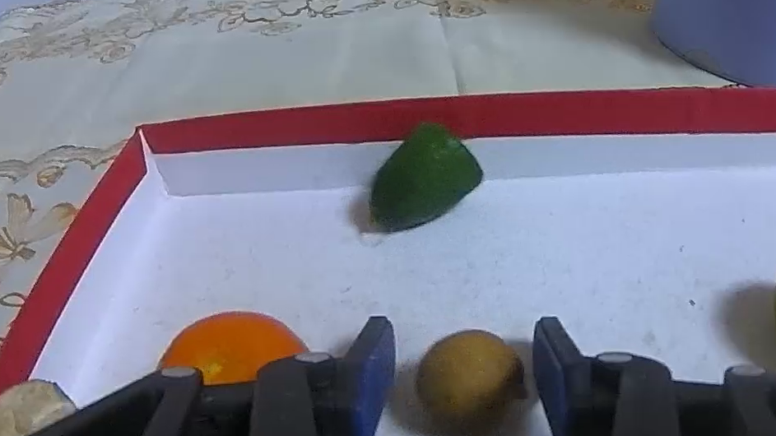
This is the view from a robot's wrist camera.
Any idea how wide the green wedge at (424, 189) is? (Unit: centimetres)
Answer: 2.8cm
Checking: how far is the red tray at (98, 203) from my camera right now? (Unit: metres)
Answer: 0.188m
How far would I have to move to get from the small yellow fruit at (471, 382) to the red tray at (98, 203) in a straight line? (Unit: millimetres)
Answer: 145mm
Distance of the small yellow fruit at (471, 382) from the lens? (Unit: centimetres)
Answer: 14.2cm
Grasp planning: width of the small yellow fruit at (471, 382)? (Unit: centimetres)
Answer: 2.7cm
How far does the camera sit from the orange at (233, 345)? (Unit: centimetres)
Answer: 13.4cm
